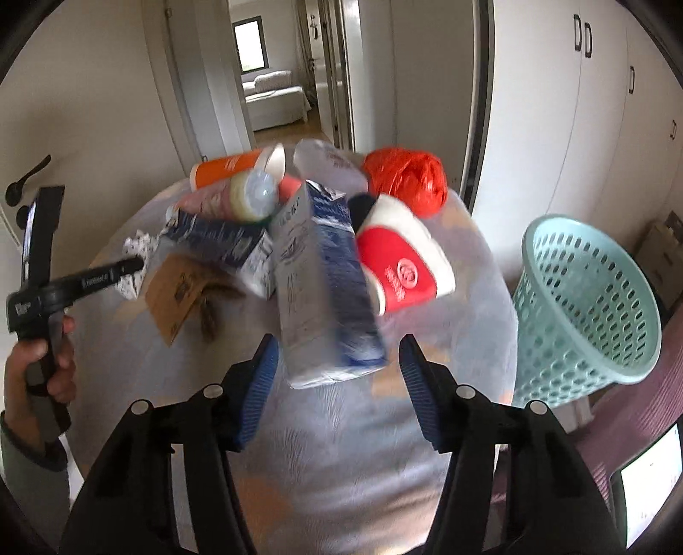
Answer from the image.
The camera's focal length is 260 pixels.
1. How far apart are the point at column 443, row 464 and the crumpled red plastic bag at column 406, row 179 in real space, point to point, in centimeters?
Just about 24.5cm.
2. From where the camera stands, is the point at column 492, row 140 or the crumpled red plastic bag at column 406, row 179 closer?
It looks like the crumpled red plastic bag at column 406, row 179 is nearer.
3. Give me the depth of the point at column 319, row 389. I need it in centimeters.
It's roughly 16.3cm from the lens.
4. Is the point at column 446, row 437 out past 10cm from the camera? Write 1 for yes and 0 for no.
0
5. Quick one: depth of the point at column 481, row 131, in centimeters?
Roughly 44.7cm.
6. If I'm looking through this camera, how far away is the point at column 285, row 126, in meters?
The point at column 285, row 126 sits about 3.168m away.
